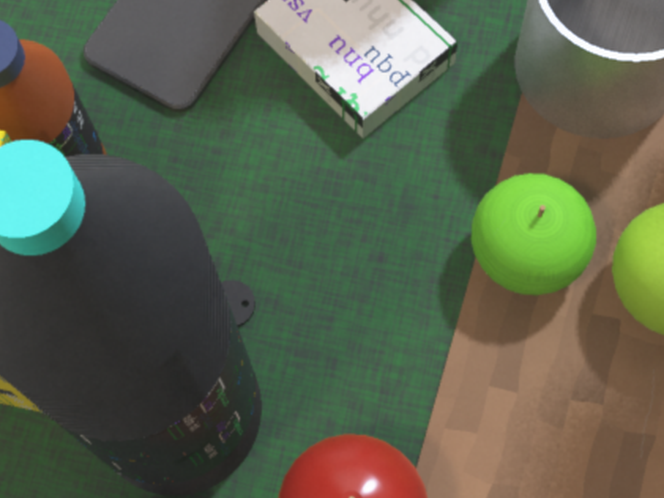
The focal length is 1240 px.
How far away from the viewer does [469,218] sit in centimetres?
67.2

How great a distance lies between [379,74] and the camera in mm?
671

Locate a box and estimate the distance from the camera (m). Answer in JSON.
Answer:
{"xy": [355, 37], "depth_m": 0.679}

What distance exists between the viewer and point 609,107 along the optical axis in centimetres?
64.6

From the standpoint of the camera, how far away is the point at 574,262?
24.19 inches

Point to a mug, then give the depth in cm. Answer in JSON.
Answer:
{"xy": [619, 7], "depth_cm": 70.3}

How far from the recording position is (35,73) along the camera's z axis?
571 mm

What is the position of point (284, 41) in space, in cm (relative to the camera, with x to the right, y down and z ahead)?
(-2.6, -11.5, 68.0)

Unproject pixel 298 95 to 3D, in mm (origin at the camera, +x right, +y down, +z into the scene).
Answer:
(-19, -87, 698)

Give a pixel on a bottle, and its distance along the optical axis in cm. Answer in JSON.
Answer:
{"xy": [19, 90], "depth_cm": 56.6}

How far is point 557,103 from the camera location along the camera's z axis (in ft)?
2.170

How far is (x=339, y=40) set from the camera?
679 millimetres

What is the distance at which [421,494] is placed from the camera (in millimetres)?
577
